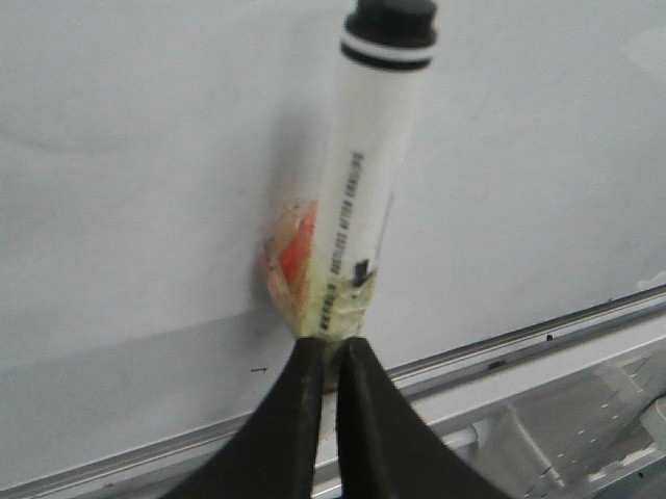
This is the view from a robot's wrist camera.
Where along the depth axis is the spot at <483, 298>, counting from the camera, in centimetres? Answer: 19.4
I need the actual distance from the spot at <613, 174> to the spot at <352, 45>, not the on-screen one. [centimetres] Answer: 12.9
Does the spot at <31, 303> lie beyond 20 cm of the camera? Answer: no
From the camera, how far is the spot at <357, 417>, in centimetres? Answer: 8.3
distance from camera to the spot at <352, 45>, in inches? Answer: 3.2
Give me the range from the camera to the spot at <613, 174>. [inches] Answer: 6.8
